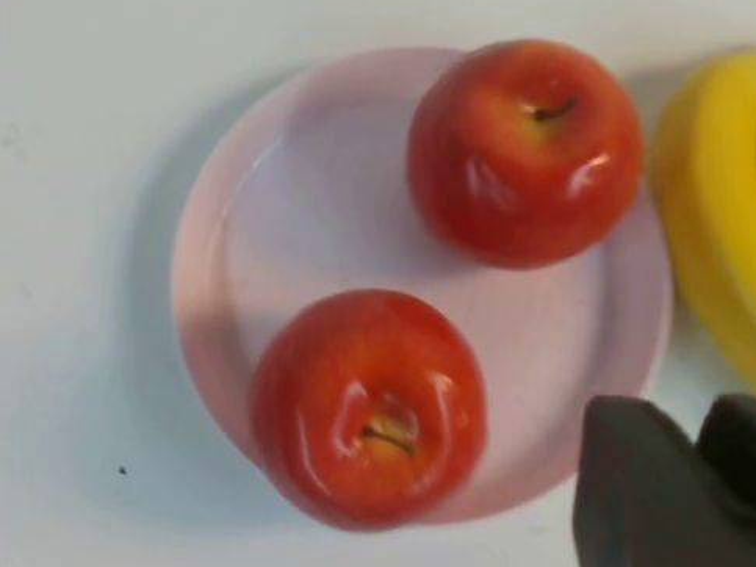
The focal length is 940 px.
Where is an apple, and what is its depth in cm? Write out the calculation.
Position in the image: (523, 138)
Edges: (407, 154), (644, 154)
Size in pixels = 644 - 407 = 237 px
Real size ≈ 7.8 cm
Depth = focal length × real size / size in pixels = 940 × 7.8 / 237 = 30.9 cm
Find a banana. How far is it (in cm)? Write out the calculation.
Position in the image: (747, 281)
Edges: (729, 54), (743, 375)
Size in pixels = √((743 - 729)² + (375 - 54)²) = 321 px
Real size ≈ 11.9 cm
Depth = focal length × real size / size in pixels = 940 × 11.9 / 321 = 34.8 cm
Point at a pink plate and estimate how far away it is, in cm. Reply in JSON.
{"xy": [304, 171], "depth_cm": 38.2}
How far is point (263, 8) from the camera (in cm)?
40.2
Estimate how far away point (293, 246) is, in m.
0.376
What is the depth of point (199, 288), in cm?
36.6
